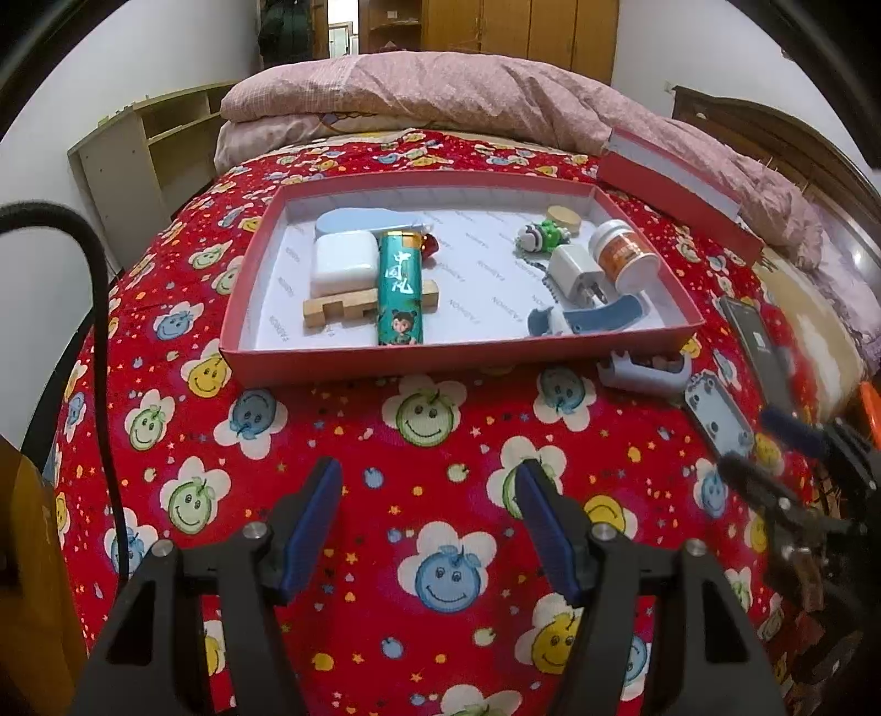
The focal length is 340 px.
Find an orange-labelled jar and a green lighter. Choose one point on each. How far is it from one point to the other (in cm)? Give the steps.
Orange-labelled jar: pixel (625, 256), depth ≈ 18.3 cm
Green lighter: pixel (401, 289), depth ≈ 16.9 cm
Offset in the image plane ≈ 14.7 cm
Depth offset = 18.3 − 16.9 = 1.4 cm
Distance = √(offset in the image plane² + depth offset²) = √(14.7² + 1.4²) = 14.8 cm
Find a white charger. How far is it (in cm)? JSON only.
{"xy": [573, 270], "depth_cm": 18.6}
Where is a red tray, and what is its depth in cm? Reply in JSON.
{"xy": [441, 358], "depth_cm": 15.2}
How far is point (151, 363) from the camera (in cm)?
16.3
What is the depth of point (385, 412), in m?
0.157
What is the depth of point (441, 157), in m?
0.388
